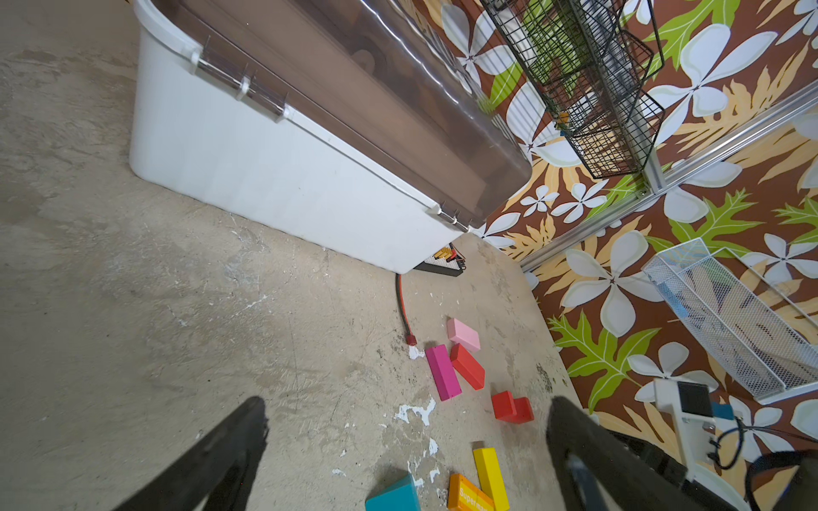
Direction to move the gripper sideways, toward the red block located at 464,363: right.
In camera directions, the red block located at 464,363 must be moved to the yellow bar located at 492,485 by 0.018 metres right, 0.106 metres down and 0.074 metres back.
